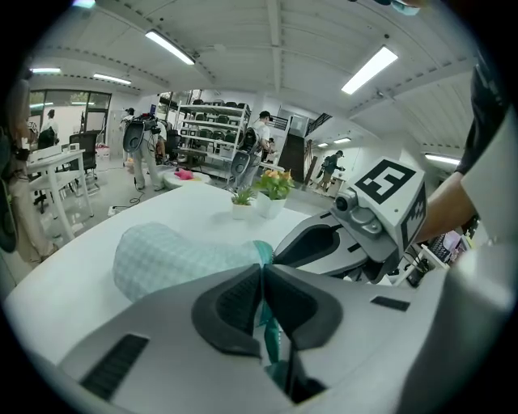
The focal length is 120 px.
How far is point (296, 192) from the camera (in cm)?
362.5
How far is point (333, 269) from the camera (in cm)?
9.7
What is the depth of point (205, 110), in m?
2.62
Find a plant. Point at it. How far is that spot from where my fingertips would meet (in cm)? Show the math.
Where the fingertips would meet: pixel (268, 262), depth ≈ 11.0 cm
Plant: pixel (276, 184), depth ≈ 33.2 cm
Forward = object depth - fingertip depth = 33.2 - 11.0 = 22.2 cm
Right of the fingertips ≈ 3.6 cm
Down from the fingertips ≈ -11.4 cm
Total distance = √(forward² + right² + down²) = √(22.2² + 3.6² + (-11.4)²) = 25.2 cm
